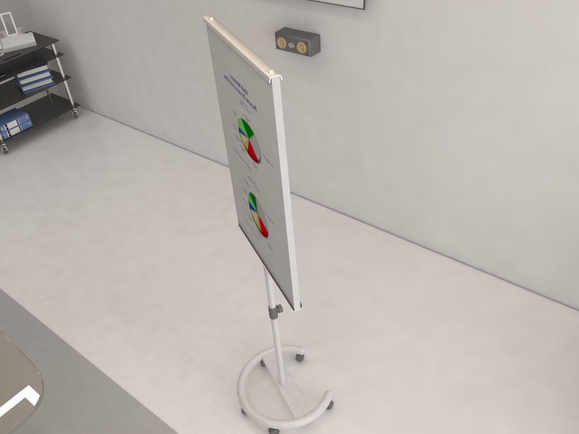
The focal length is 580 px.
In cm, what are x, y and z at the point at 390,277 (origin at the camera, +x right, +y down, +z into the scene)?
(69, 42, 400)

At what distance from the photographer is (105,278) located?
4201 millimetres

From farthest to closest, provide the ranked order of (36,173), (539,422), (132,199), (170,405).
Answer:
1. (36,173)
2. (132,199)
3. (170,405)
4. (539,422)

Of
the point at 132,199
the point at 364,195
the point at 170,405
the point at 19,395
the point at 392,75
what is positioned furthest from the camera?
the point at 132,199

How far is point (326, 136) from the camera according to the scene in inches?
167

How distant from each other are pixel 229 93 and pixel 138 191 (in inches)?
117

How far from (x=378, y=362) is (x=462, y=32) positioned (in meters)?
1.93

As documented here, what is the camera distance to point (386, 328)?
3656 millimetres

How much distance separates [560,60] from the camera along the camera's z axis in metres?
2.93

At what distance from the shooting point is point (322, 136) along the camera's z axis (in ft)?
14.0

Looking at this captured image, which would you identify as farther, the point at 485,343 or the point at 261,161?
the point at 485,343

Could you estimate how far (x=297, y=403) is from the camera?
316cm

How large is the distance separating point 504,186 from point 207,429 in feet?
7.30

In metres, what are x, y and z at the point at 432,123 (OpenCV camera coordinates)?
(0.88, -0.58, 3.61)

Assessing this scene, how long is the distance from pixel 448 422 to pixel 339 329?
0.85 meters

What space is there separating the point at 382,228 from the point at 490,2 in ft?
6.12

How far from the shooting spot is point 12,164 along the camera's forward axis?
5565 millimetres

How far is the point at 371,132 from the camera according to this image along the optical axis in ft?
13.0

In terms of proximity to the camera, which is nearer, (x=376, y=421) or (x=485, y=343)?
(x=376, y=421)

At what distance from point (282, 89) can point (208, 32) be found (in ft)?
6.61

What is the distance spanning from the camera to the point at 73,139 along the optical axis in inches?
231

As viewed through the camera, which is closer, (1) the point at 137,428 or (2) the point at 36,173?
(1) the point at 137,428

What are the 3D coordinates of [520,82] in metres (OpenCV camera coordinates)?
(1.23, -0.71, 3.12)
